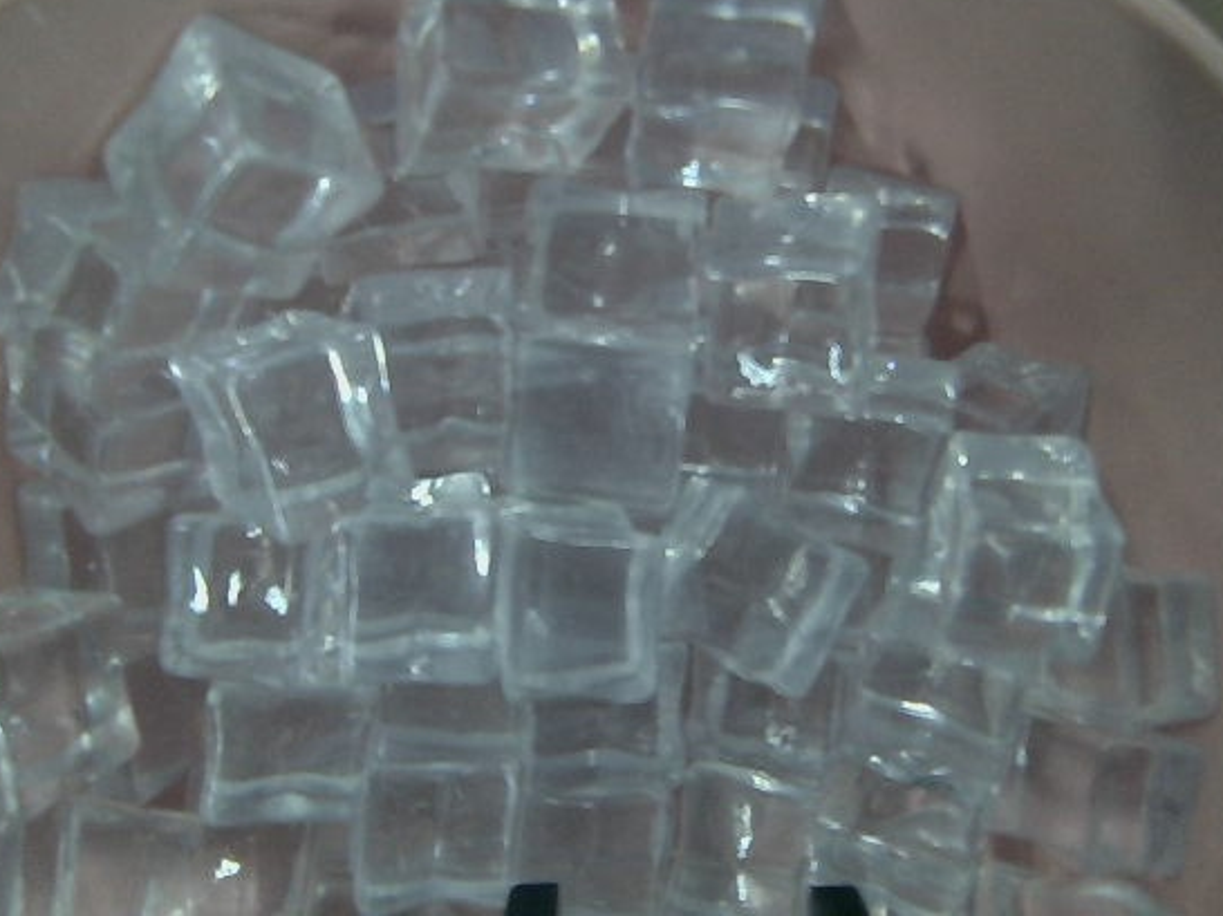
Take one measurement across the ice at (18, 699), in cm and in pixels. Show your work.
Real size: about 2.9 cm
Edges: (2, 595), (37, 811)
Size in the image = sqrt((37 - 2)^2 + (811 - 595)^2) = 219 px
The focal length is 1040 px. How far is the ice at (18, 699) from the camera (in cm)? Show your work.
Depth = focal length * real size / size in the image = 1040 * 2.9 / 219 = 13.8 cm
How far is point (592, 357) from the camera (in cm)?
14.0
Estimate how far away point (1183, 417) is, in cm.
14.4
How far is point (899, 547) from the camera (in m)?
0.147
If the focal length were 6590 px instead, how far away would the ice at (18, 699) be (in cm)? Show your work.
Depth = focal length * real size / size in the image = 6590 * 2.9 / 219 = 87.3 cm
